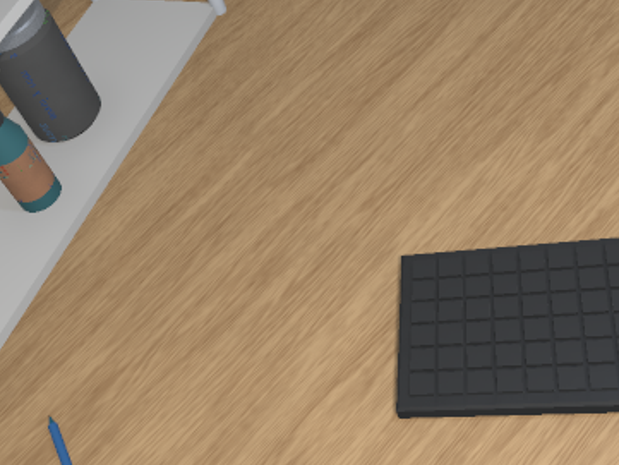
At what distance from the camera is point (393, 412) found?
0.65 m

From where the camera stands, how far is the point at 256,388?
26.96 inches

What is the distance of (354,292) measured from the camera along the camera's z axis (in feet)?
2.35

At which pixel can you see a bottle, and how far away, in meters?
(14, 158), 0.801 meters

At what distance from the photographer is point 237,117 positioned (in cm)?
87.4

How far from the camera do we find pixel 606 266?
0.66 m

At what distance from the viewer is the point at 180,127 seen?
0.89 m
